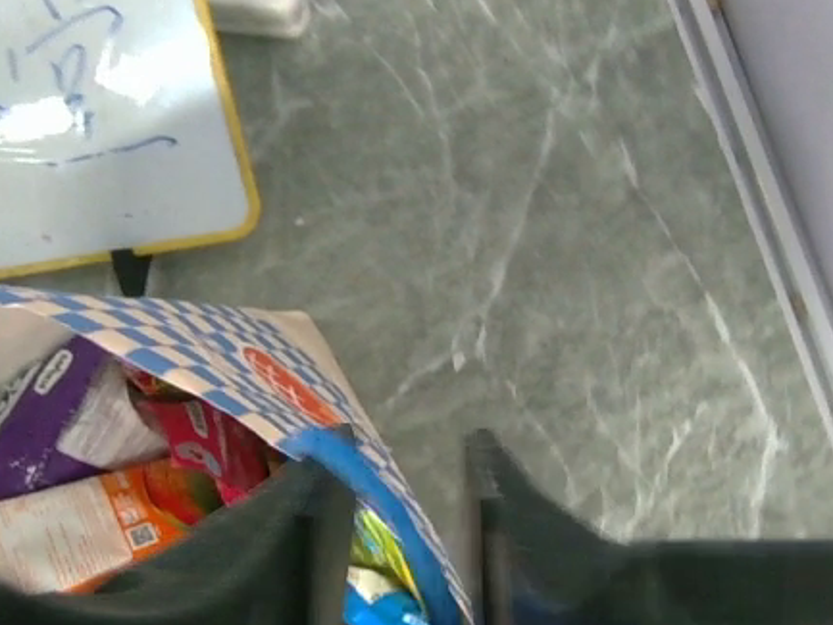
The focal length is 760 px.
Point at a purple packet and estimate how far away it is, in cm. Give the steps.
Pixel: (68, 425)
Opposite edges: (30, 365), (66, 481)
Apparent size = √((66 - 30)² + (481 - 365)²) = 121 px
Real size ≈ 5.9 cm
Depth = focal length × real size / apparent size = 760 × 5.9 / 121 = 37.1 cm
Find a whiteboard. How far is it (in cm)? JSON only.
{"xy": [22, 104], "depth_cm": 41.5}
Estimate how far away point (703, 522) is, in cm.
44.4
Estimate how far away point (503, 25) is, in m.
0.479
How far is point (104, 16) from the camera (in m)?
0.397
